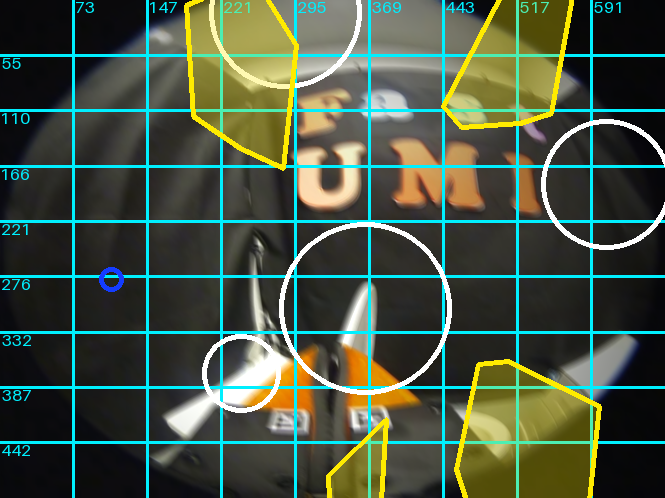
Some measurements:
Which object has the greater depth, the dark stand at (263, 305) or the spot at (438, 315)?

the dark stand at (263, 305)

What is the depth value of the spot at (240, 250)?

around 97.5 cm

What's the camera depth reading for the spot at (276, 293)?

around 117.9 cm

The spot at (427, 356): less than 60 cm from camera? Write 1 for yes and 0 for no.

0

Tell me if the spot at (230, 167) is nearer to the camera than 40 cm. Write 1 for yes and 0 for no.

0

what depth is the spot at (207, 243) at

around 79.5 cm

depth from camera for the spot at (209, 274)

around 79.7 cm

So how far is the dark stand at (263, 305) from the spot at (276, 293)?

around 10.4 cm

